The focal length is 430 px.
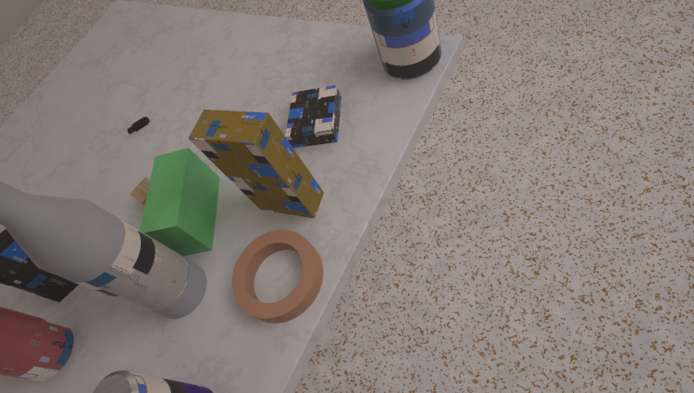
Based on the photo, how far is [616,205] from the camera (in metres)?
1.219

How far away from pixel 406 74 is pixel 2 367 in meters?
0.628

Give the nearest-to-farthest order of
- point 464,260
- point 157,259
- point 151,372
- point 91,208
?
1. point 91,208
2. point 157,259
3. point 151,372
4. point 464,260

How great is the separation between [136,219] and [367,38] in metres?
0.467

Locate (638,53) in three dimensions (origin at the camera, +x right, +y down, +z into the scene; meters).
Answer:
(0.980, -0.480, 1.438)

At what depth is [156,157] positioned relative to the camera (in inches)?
23.47

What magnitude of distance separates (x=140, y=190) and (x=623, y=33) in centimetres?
163.2

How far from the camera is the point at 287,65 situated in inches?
28.82

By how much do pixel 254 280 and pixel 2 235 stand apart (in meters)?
0.308

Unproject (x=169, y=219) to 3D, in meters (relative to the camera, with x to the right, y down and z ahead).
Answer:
(-0.220, 0.028, 0.532)

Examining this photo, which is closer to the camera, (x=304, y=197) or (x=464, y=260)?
(x=304, y=197)

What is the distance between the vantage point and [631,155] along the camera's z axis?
127.6cm

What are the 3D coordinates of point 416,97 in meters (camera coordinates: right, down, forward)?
(0.100, -0.141, 0.612)

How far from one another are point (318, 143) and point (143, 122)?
1.162 ft

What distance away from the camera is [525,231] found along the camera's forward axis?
1262mm

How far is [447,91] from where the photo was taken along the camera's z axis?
1604mm

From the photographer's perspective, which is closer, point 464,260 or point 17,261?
point 17,261

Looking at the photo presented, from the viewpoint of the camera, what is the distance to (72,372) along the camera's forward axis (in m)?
0.561

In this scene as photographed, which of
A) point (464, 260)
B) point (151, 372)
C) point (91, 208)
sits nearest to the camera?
point (91, 208)

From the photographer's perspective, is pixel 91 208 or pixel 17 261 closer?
pixel 91 208

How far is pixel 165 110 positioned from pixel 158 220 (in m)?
0.313

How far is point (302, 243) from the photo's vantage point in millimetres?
523

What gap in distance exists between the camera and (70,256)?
395mm
